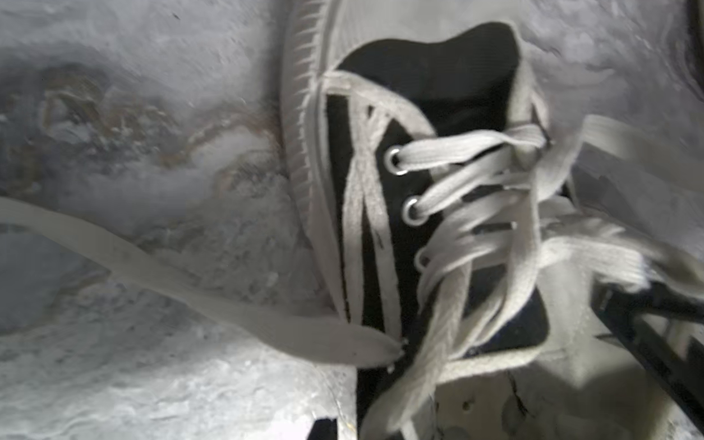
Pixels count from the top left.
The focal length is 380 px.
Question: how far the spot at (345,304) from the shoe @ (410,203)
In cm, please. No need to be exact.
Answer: 4 cm

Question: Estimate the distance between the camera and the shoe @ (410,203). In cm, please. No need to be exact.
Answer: 13 cm

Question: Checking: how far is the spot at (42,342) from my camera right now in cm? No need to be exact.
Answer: 12 cm

